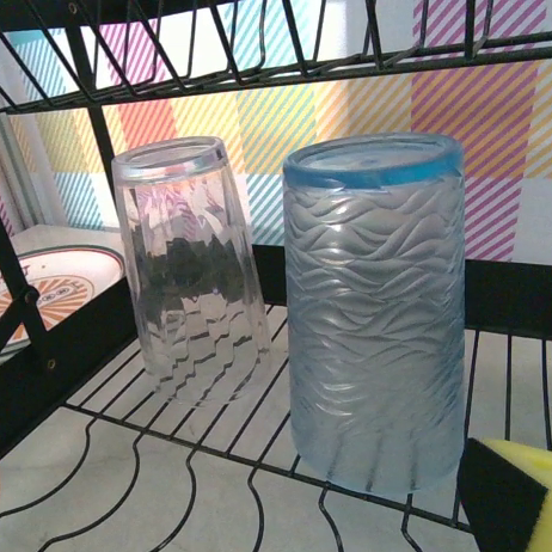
Can you estimate how wide the frosted tumbler at column 373, row 202 actually is? Answer in millimeters.
Approximately 70 mm

depth from camera for the frosted tumbler at column 373, row 202
Answer in millimeters.
Approximately 158 mm

Before I go further, how long is the frosted tumbler at column 373, row 202? Answer in millimeters.
Approximately 154 mm

